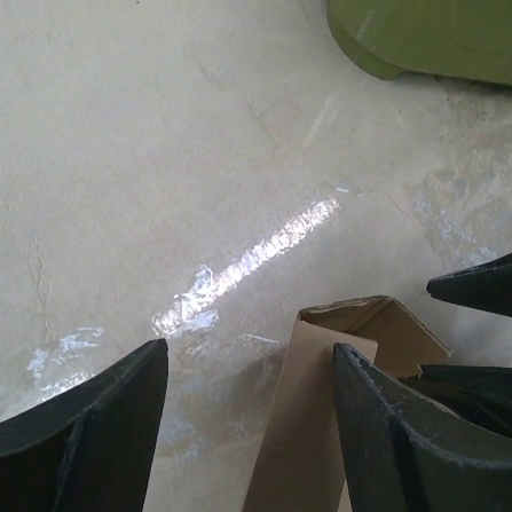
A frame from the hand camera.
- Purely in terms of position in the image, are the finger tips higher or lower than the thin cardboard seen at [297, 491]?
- higher
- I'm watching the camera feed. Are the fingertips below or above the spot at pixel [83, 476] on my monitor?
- above
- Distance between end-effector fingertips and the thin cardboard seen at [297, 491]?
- 2.0 in
